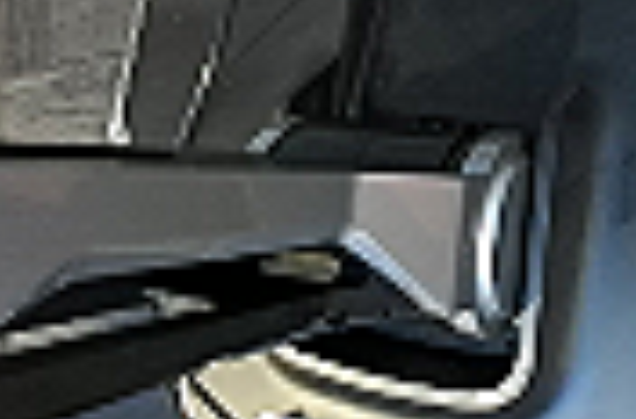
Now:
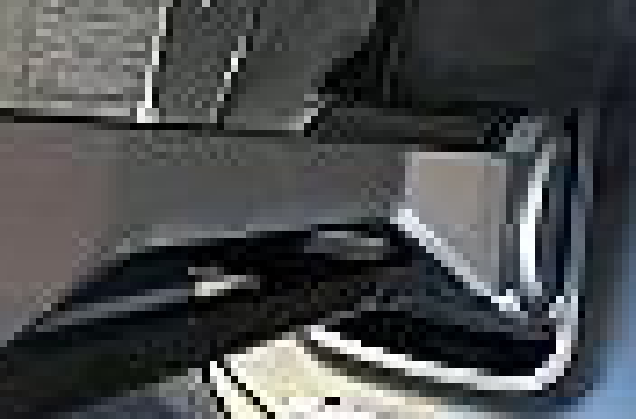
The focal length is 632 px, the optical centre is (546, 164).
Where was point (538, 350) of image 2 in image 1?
[501, 365]
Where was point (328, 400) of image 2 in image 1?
[292, 415]
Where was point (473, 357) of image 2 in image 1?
[437, 373]
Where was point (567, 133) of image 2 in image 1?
[525, 154]
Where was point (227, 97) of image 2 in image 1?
[198, 112]
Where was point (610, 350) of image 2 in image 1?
[571, 364]
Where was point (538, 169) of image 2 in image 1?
[494, 190]
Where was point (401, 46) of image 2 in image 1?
[367, 67]
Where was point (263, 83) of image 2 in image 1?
[234, 97]
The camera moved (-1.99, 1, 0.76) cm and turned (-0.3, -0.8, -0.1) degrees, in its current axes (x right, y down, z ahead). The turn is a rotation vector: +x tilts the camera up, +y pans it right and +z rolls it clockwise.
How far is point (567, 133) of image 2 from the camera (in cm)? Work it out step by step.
In image 1: (525, 154)
Lens distortion: small
Corrected for the turn = (525, 154) rotated by (0.3, 0.8, 0.1) degrees = (534, 151)
Shift in x = 534 - 567 = -33 px
Pixels from centre = 534 - 546 = -12 px
Depth = (focal length × move right - pixels from centre × move ahead) / shift = (632 × (-1.99) - (-12) × 0.76) / (-33) = (-1257.68 - (-9.12)) / (-33) = -1248.56 / (-33) = 37.8 cm
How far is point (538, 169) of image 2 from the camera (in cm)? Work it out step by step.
In image 1: (494, 190)
Lens distortion: small
Corrected for the turn = (494, 190) rotated by (0.3, 0.8, 0.1) degrees = (503, 187)
Shift in x = 503 - 538 = -35 px
Pixels from centre = 503 - 546 = -43 px
Depth = (focal length × move right - pixels from centre × move ahead) / shift = (632 × (-1.99) - (-43) × 0.76) / (-35) = (-1257.68 - (-32.68)) / (-35) = -1225 / (-35) = 35.0 cm
